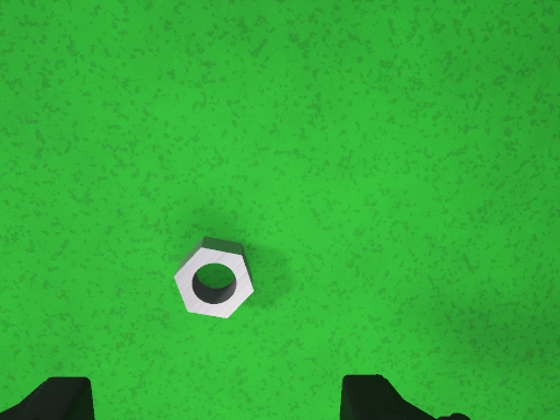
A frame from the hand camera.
**Question:** Work out how far the spot at x=256, y=135 is from the camera's viewpoint.
**Answer:** About 7.5 in.

**Question:** Tell me how far it is between the nut located at x=206, y=294 and the spot at x=105, y=100.
**Answer:** About 3.9 in.

**Question:** whether the spot at x=105, y=100 is farther from the viewer than the spot at x=287, y=338
Write 1 for yes and 0 for no.
**Answer:** 0

**Question:** Report the depth difference of the spot at x=442, y=366 with respect to the nut located at x=206, y=294.
**Answer:** About 1.4 in.

**Question:** I'm checking: the spot at x=370, y=165 further than 3 in from the camera? Write 1 for yes and 0 for no.
**Answer:** 1

**Question:** Report the depth value at the spot at x=446, y=21.
**Answer:** About 7.3 in.

**Question:** Estimate how far the spot at x=338, y=114 lies from the spot at x=370, y=165 in the physical scene.
**Answer:** About 1.2 in.

**Question:** How far away from the viewer does the spot at x=338, y=114 sit?
**Answer:** About 7.5 in.

